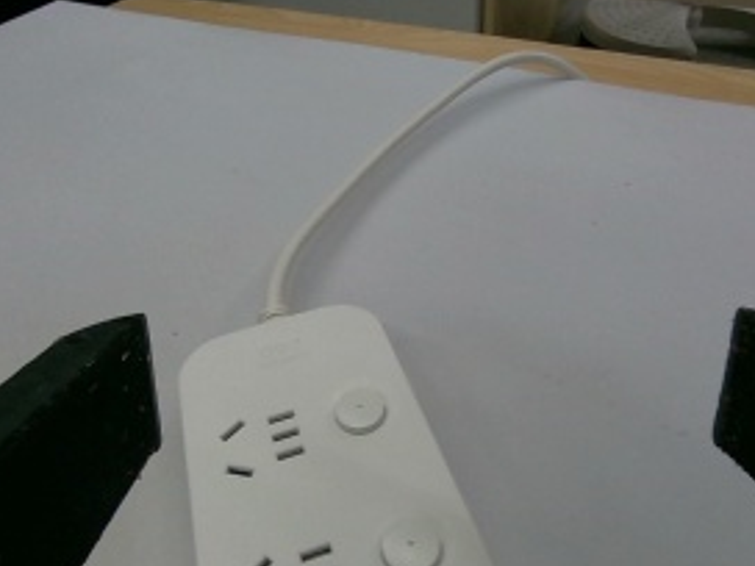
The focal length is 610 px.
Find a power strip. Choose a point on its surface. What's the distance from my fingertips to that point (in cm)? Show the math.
Where the fingertips would meet: at (424, 323), depth ≈ 11.2 cm
Power strip: at (345, 484), depth ≈ 15.6 cm
Forward = object depth - fingertip depth = 15.6 - 11.2 = 4.4 cm
Right of the fingertips ≈ -1.7 cm
Down from the fingertips ≈ 4.4 cm
Distance = √(forward² + right² + down²) = √(4.4² + (-1.7)² + 4.4²) = 6.5 cm
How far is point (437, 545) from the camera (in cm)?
14.1
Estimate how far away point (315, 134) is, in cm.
35.3
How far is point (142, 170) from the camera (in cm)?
33.8
